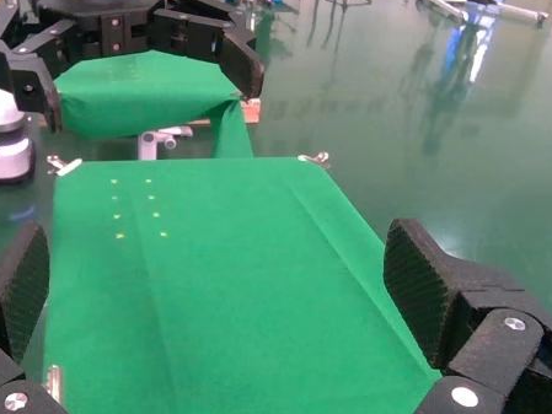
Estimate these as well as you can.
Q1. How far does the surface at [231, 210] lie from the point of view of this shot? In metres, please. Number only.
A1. 0.997

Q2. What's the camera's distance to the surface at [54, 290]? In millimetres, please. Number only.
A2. 730

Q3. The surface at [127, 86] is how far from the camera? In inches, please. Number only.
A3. 56.1

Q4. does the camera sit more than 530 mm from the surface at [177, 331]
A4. Yes

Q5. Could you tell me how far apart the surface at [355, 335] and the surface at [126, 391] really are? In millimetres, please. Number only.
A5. 322

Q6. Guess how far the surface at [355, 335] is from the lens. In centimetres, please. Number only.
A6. 76.4

